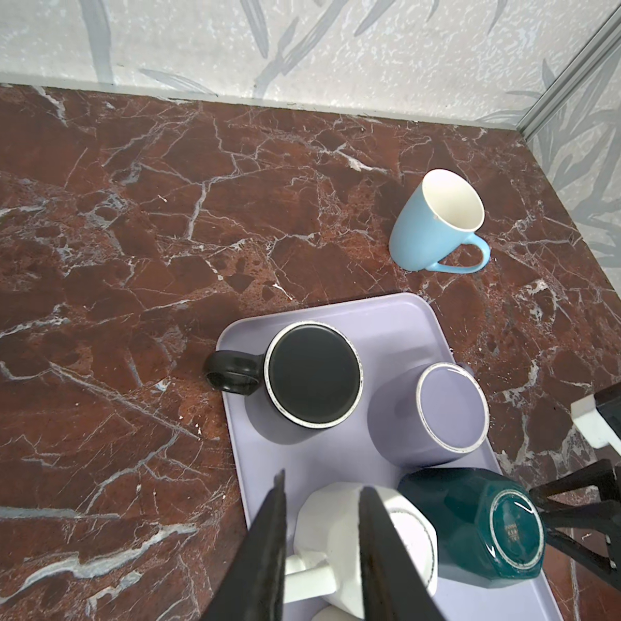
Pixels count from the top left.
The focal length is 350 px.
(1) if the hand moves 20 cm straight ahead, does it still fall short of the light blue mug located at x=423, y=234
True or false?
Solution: true
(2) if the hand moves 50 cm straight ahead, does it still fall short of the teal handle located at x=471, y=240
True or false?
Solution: false
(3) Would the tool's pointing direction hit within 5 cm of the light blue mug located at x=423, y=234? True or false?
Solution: false
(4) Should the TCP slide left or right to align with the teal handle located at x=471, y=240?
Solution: right
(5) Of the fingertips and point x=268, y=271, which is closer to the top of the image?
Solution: point x=268, y=271
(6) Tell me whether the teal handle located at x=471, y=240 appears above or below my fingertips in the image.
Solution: above
